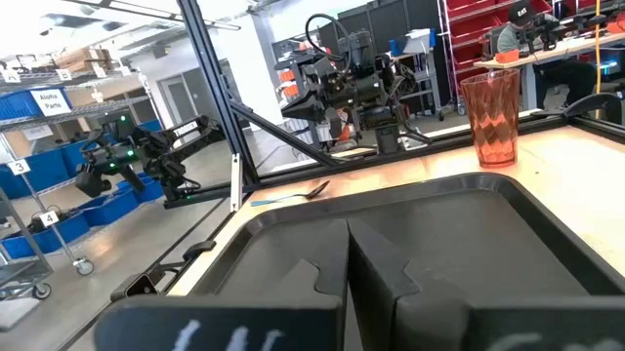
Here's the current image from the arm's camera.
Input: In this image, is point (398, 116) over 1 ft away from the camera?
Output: Yes
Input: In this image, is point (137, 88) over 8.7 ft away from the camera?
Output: Yes
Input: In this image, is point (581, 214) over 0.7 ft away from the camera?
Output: Yes
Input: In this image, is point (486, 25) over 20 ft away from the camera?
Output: No
